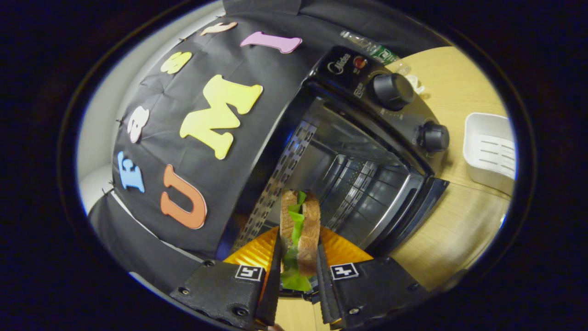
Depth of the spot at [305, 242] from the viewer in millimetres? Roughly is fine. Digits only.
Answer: 97
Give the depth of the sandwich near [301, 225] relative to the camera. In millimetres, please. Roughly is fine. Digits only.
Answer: 106
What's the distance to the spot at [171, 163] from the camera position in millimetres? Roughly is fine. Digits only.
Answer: 497
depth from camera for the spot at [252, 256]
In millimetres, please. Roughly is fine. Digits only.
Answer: 79
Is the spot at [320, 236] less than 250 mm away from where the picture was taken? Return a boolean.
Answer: true
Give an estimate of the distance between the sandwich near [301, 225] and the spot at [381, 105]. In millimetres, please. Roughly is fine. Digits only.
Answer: 122
